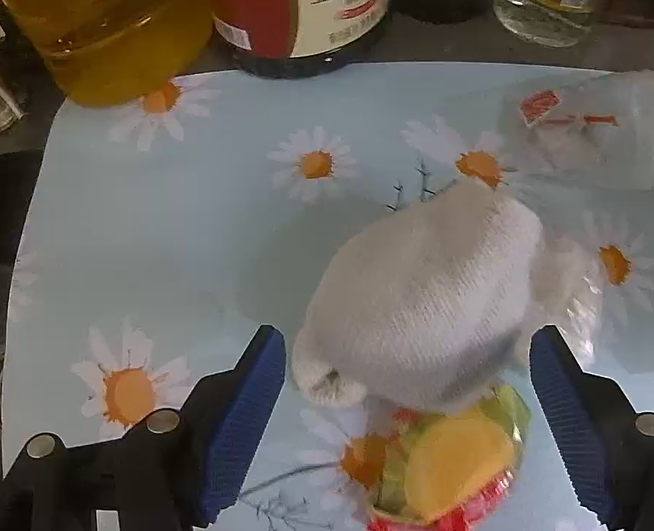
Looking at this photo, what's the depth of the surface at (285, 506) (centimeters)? Roughly 16.2 cm from the viewpoint.
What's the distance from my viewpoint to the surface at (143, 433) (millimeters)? I'd say 77 mm.
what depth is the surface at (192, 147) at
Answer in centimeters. 21.5 cm from the camera.
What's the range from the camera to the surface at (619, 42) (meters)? Roughly 0.213 m from the viewpoint.
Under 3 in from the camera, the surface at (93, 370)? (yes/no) No
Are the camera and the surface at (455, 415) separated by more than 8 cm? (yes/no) Yes
